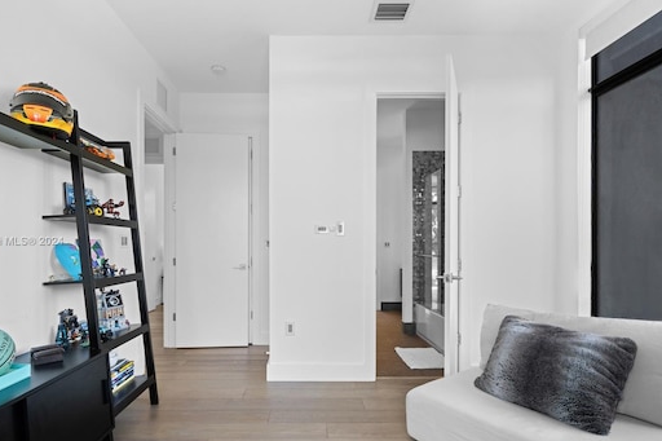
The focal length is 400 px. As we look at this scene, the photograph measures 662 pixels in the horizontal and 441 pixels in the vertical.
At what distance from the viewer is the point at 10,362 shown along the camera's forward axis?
1448mm

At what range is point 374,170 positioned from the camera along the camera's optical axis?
329 cm

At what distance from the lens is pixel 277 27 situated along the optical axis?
3.15 m

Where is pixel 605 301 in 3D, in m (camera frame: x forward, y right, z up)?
(3.07, 2.03, -0.61)

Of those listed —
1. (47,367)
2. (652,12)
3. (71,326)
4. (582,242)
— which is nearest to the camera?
(47,367)

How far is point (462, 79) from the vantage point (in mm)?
3374

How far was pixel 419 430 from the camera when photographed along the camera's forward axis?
6.77ft

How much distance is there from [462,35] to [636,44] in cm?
116

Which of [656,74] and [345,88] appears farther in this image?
[345,88]

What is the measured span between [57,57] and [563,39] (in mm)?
3592

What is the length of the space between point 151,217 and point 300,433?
233 inches

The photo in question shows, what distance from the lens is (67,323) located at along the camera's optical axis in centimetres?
204

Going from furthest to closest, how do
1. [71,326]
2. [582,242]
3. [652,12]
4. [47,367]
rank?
[582,242], [652,12], [71,326], [47,367]

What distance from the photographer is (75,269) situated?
2.10 m

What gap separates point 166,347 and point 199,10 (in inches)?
125

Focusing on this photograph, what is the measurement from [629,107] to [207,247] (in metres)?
3.72

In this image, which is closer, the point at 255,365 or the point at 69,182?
the point at 69,182

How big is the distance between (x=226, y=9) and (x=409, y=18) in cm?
132

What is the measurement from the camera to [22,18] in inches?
76.8

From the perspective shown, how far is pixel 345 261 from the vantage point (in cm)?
323

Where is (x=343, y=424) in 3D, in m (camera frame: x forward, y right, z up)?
(2.33, 0.07, -1.22)

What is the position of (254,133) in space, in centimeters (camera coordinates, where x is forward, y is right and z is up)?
(438, -84, 93)
